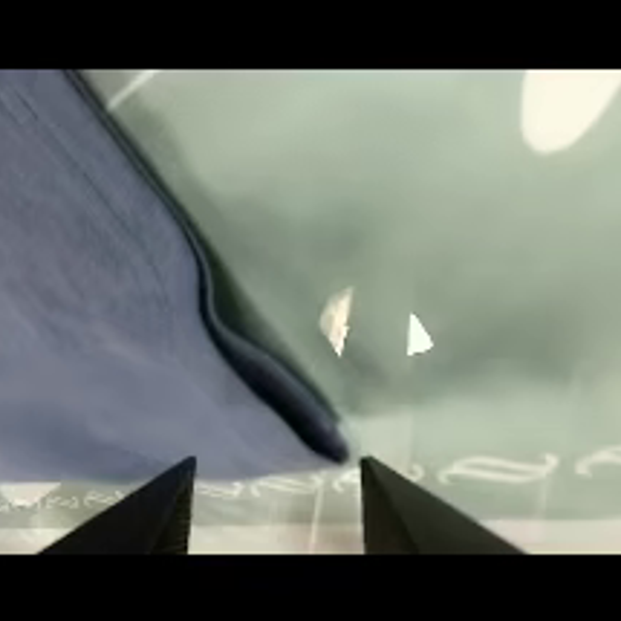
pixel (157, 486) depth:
16.3 centimetres
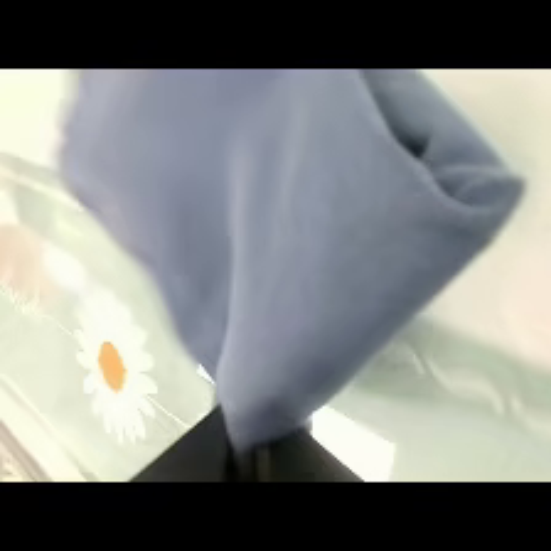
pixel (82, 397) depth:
51.9 centimetres
